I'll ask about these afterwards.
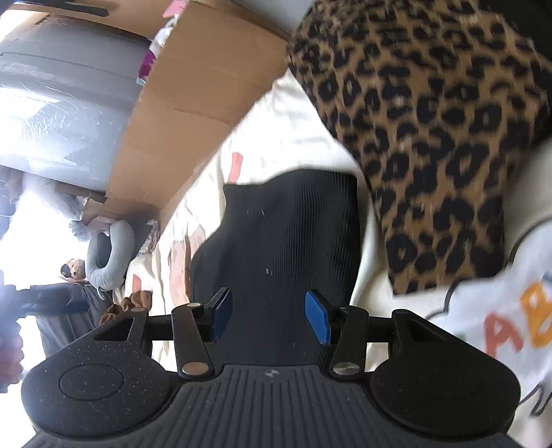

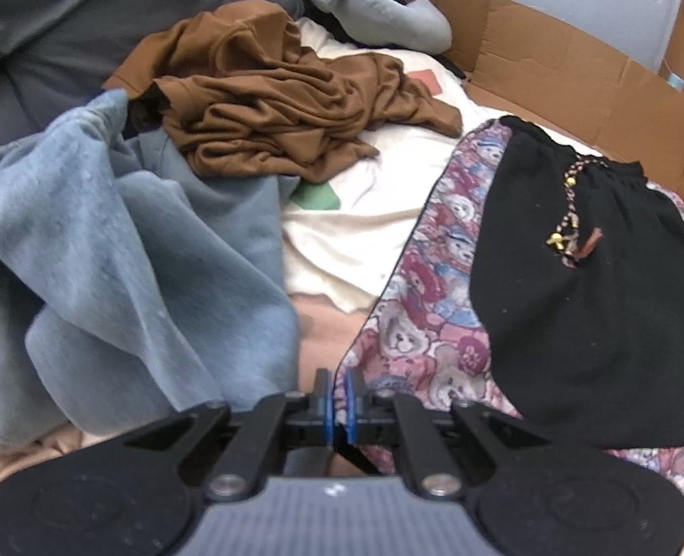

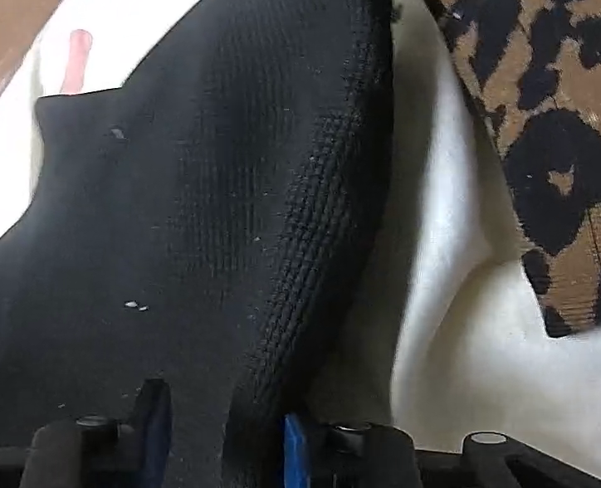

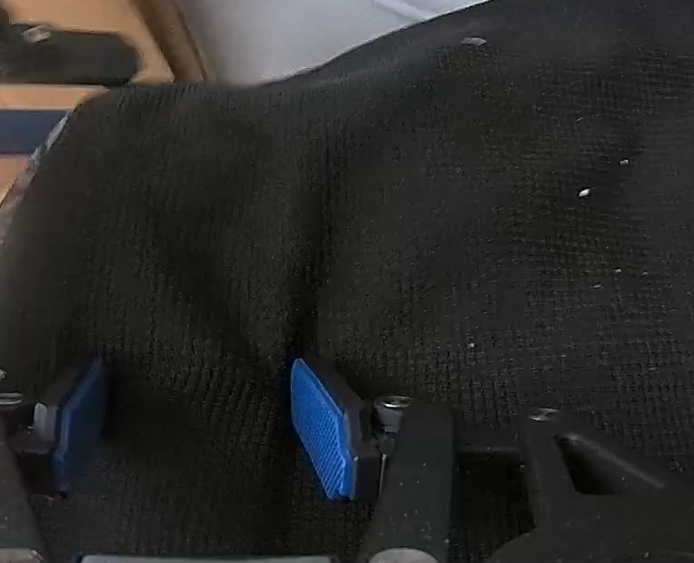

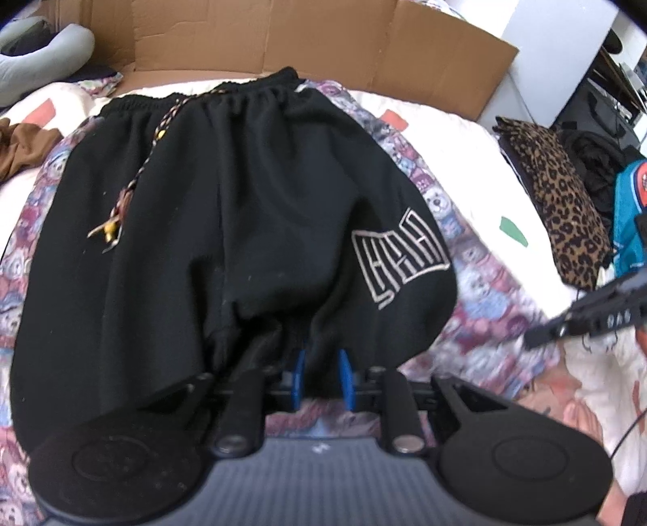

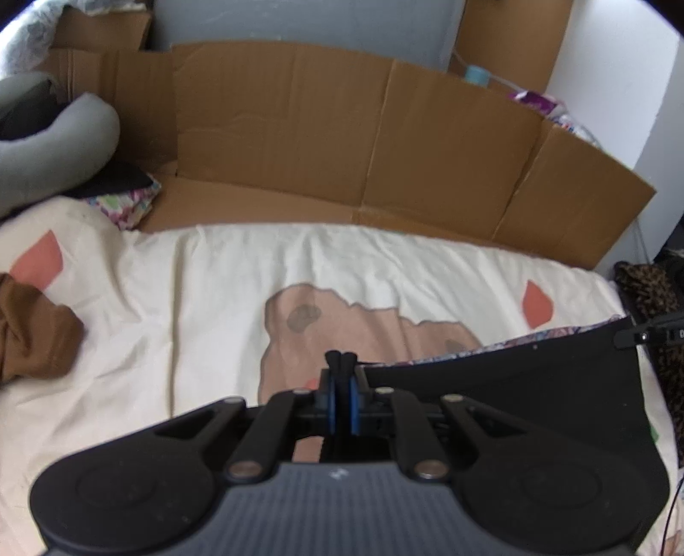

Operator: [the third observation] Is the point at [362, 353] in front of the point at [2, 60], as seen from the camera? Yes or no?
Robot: yes
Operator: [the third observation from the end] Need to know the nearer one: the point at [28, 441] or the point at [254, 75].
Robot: point at [28, 441]
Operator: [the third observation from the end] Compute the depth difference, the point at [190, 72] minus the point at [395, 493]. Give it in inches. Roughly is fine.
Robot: 10
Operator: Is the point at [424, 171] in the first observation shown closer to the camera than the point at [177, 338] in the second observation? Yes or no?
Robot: no
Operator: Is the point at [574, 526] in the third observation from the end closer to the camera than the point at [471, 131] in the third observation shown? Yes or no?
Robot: yes
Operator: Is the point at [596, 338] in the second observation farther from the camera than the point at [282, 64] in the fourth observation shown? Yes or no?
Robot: no
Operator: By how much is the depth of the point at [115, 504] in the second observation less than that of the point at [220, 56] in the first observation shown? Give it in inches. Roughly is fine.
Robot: 11
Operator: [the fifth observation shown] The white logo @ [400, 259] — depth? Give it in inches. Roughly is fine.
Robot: 9
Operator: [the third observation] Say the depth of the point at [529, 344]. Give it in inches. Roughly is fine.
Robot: 5
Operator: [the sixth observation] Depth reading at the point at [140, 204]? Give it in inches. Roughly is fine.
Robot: 13
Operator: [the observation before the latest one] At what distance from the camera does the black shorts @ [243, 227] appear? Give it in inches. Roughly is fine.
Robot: 8
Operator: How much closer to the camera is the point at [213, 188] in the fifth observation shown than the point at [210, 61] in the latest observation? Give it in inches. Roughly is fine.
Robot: 3
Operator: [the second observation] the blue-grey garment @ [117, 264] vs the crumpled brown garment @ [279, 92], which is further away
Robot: crumpled brown garment
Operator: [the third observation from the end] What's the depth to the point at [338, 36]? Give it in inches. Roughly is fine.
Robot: 12
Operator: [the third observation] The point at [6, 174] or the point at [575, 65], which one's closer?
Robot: point at [575, 65]
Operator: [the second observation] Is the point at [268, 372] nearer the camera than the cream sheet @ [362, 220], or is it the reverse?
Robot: point at [268, 372]
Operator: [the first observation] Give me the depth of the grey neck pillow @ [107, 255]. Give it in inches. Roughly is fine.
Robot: 31
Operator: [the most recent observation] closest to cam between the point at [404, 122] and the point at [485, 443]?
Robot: point at [485, 443]
